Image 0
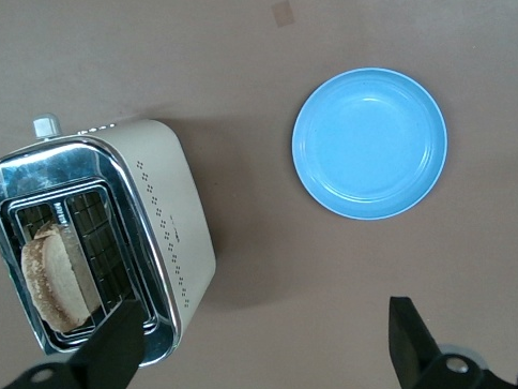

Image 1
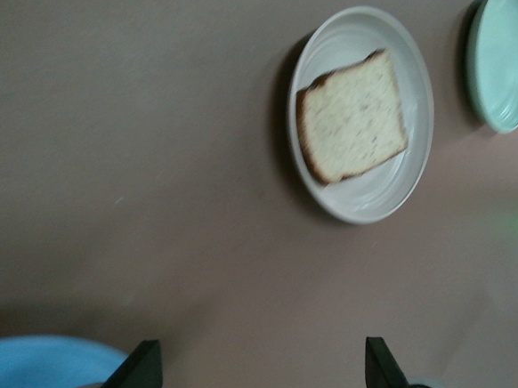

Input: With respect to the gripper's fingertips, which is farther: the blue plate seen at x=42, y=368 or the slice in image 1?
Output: the slice
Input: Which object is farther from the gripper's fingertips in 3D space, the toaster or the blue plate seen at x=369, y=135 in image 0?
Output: the blue plate
